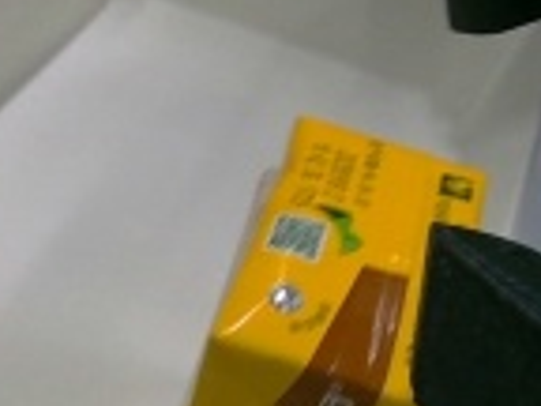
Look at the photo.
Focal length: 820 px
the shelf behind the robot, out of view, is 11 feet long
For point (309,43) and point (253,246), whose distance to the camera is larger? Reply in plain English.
Point (309,43) is the farther one.
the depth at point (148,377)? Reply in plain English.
I'd say 246 mm.
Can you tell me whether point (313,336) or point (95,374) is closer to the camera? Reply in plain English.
Point (313,336) is closer to the camera.
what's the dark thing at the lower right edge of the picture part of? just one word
gripper
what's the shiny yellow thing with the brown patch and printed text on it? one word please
package
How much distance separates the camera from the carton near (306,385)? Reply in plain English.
149 mm.
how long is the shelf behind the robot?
11 feet long
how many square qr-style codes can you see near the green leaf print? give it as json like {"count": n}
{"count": 1}
